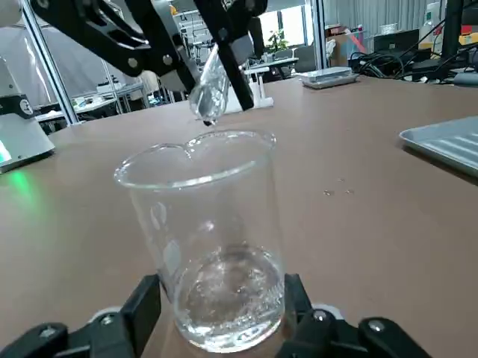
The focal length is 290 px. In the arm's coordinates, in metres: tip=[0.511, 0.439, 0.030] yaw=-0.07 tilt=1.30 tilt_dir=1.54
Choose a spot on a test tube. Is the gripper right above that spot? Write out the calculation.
Test tube: pixel (209, 94)
Going straight down, the gripper lands at: (233, 319)
Gap right in the image ≈ -0.001 m
Gap up in the image ≈ 0.127 m
Image right, in the arm's axes = (cos(yaw), sin(yaw)) = (cos(-0.07), sin(-0.07)) = (0.998, -0.070)
Image up, in the arm's axes = (-sin(yaw), cos(yaw)) = (0.070, 0.998)
Move = gap right × image right + gap up × image up = -0.001 × (0.998, -0.070) + 0.127 × (0.070, 0.998) = (0.008, 0.127) m
Goal = tip + move = (0.511, 0.439) + (0.008, 0.127) = (0.519, 0.566) m
Distance to move = √(0.008² + 0.127²) = 0.127 m
Lined up (within 0.02 m)? 0.127 ≥ 0.02, so no
